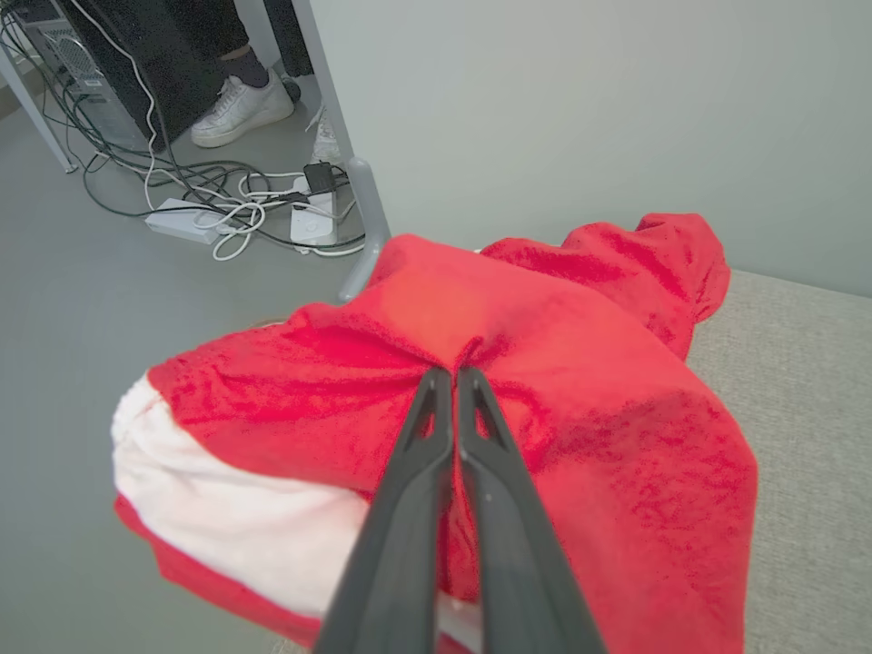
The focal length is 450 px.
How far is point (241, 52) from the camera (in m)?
1.133
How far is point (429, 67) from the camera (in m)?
0.518
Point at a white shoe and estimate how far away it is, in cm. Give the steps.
Position in the image: (249, 107)
Opposite edges: (191, 126), (283, 85)
Apparent size = √((283 - 191)² + (126 - 85)²) = 101 px
Real size ≈ 26.6 cm
Distance from the camera = focal length × real size / apparent size = 450 × 26.6 / 101 = 118.5 cm
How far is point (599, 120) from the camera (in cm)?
49.6
